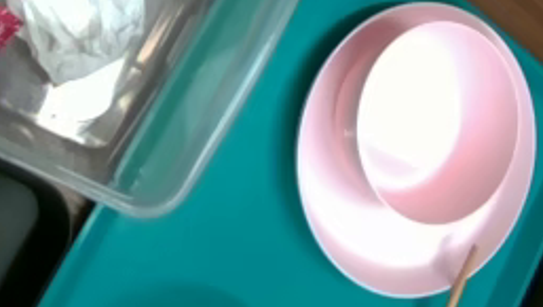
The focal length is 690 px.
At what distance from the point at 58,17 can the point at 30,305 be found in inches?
5.95

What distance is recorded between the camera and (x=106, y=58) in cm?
34.3

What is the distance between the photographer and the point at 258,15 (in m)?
0.30

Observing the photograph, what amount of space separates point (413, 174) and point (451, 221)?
0.125ft

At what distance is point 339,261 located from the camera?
0.42 metres

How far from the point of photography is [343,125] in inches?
16.41

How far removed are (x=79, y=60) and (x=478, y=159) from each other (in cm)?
26.9

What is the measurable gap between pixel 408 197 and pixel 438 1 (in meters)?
0.13

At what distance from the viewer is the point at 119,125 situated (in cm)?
36.9

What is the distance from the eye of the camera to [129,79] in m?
0.37

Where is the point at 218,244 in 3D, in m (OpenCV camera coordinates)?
(-0.031, 0.052, 0.407)

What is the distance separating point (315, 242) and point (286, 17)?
7.25 inches

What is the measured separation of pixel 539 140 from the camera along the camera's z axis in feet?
1.64

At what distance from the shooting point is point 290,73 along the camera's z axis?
41.2 cm

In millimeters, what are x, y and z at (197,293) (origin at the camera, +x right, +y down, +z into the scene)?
(-42, 79, 405)

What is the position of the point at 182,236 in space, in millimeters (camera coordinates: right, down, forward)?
(-50, 46, 396)

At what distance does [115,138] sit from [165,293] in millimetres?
94

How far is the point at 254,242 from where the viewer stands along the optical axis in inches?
16.39
